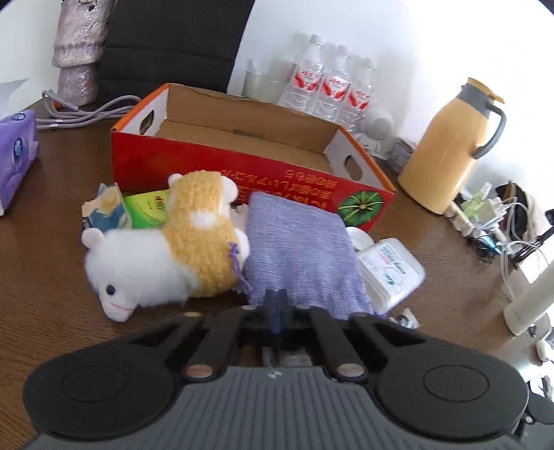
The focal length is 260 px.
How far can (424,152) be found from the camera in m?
0.467

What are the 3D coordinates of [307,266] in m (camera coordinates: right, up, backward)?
(0.023, -0.025, -0.185)

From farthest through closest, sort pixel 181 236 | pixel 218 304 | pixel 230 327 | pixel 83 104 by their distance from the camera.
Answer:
pixel 83 104 > pixel 218 304 > pixel 181 236 > pixel 230 327

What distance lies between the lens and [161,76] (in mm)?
362

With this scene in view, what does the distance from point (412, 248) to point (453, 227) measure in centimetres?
23.8

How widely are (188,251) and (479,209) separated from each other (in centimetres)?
69.8

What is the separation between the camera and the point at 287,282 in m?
0.169

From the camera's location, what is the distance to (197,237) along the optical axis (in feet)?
0.522

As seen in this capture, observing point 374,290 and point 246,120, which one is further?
point 246,120

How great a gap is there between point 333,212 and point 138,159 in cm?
22.2

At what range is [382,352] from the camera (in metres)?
0.065

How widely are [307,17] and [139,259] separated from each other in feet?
1.793

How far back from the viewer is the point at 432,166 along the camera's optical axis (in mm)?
455

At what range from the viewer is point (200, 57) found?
1.154 ft

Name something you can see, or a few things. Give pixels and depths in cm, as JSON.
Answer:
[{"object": "plush llama", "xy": [166, 263], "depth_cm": 15.0}, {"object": "purple pouch", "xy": [298, 256], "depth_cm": 18.9}]

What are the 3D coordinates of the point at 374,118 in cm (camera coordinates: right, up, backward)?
(22.0, 25.3, -51.0)

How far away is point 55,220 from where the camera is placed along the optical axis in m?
0.185

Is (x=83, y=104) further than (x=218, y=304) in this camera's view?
Yes
